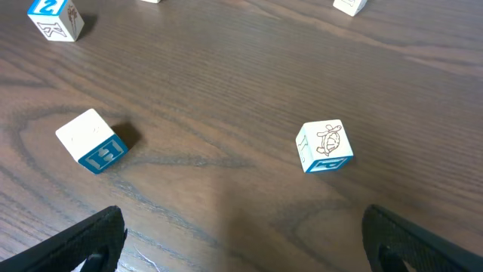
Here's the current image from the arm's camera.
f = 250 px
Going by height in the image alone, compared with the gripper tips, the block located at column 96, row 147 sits higher.
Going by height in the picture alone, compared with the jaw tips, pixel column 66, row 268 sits lower.
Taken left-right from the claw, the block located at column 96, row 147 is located 99mm left.
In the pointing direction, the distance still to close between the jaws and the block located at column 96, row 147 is 76mm.
